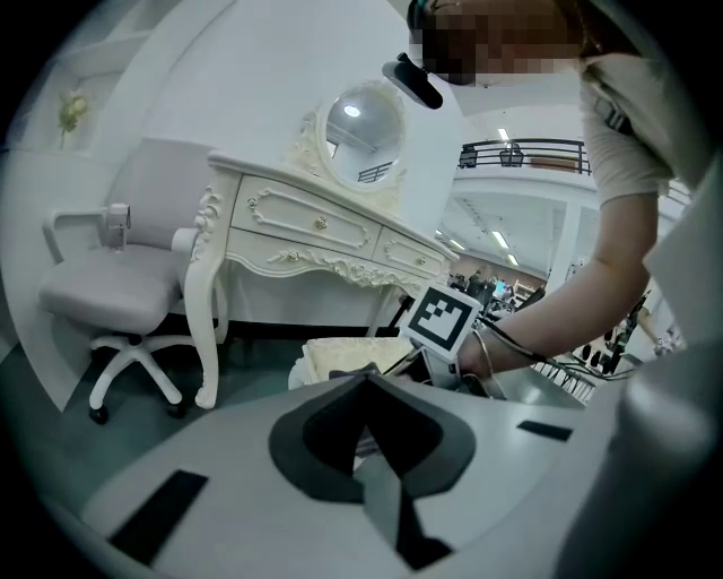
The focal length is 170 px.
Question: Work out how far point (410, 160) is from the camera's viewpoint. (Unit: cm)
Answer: ~88.6 centimetres

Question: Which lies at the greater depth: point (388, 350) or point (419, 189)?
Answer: point (419, 189)

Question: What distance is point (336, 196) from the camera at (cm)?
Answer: ~39.2 centimetres

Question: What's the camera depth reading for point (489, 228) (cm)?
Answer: ~403.3 centimetres

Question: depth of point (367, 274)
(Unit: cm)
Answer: ~55.4 centimetres

